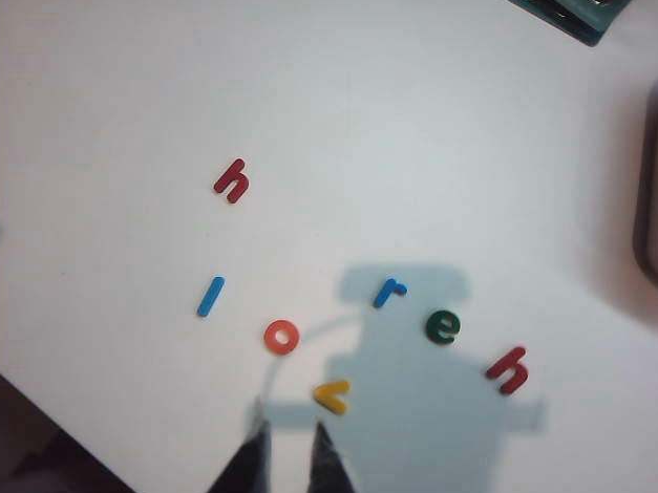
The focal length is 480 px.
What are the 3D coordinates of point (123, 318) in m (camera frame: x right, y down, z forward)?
(-0.152, 0.053, 0.357)

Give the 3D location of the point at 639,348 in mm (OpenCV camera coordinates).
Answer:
(219, 72, 336)

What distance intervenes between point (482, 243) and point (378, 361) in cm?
11.6

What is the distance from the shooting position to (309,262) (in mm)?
359

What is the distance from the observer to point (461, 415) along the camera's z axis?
1.090ft

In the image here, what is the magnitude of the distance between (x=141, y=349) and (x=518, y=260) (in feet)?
0.935

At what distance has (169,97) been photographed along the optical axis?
0.390 m

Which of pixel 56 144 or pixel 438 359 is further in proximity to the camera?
pixel 56 144

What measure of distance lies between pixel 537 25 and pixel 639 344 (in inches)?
10.17

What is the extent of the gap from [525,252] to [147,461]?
1.013 ft

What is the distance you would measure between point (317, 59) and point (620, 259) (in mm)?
279

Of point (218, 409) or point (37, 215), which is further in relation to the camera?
point (37, 215)

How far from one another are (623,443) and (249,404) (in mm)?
259

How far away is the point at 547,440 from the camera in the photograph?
0.327m

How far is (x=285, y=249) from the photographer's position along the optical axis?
0.361m

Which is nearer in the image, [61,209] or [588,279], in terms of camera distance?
[588,279]

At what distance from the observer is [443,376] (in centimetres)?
33.8

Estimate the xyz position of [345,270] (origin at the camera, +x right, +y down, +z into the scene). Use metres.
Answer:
(0.013, 0.018, 0.356)

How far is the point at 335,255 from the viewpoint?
0.359 meters

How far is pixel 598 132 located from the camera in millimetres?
368

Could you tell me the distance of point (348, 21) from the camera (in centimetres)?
39.5
